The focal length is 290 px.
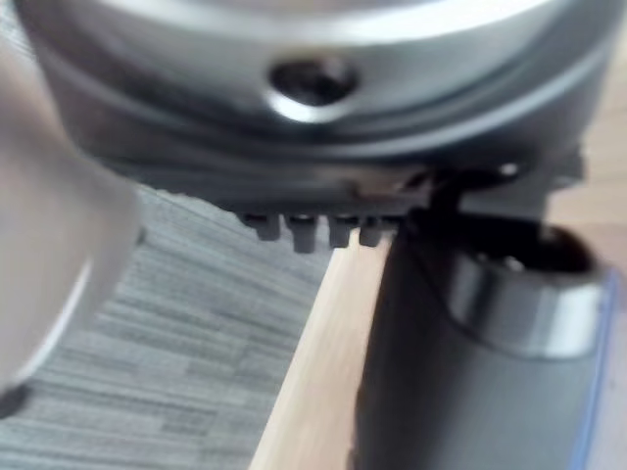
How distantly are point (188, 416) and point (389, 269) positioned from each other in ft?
2.239

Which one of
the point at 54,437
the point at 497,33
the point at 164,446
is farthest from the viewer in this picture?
the point at 164,446

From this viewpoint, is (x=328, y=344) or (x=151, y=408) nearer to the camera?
(x=151, y=408)

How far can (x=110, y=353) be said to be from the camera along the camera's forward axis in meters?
0.515

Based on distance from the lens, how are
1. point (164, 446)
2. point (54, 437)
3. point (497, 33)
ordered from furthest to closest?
point (164, 446)
point (54, 437)
point (497, 33)

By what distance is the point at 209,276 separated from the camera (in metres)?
0.598

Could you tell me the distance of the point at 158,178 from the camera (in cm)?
6.3

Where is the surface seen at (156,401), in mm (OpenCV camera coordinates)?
(-326, 280, 557)

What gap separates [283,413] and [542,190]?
71.2 cm

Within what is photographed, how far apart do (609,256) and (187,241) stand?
2.207ft

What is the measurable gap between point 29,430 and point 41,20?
685 mm

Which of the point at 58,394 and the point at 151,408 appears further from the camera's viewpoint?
the point at 151,408

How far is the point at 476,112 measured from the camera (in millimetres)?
48

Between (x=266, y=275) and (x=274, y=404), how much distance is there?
0.305 m

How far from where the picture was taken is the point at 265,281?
0.665 m

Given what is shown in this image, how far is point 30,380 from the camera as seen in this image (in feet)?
1.503

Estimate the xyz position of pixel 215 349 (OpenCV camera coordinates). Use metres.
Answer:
(-0.235, 0.198, 0.611)

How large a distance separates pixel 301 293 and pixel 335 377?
0.215 metres

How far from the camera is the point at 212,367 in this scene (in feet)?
2.001

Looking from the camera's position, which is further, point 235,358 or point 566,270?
point 235,358

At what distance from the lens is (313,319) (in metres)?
0.706

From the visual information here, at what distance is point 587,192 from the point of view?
305 millimetres

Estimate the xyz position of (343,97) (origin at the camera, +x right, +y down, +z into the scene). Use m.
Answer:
(0.003, -0.025, 0.047)
